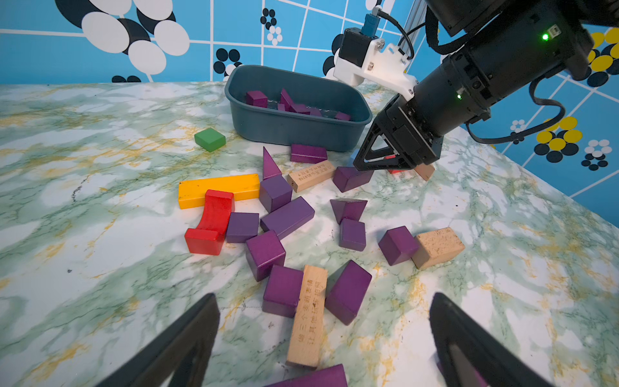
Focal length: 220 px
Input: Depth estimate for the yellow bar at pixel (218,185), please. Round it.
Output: 27 cm.
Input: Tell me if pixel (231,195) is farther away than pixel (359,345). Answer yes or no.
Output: Yes.
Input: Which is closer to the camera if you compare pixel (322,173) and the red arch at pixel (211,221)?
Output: The red arch at pixel (211,221).
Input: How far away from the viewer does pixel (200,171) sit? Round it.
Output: 29 cm.
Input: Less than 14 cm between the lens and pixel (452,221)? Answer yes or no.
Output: No.
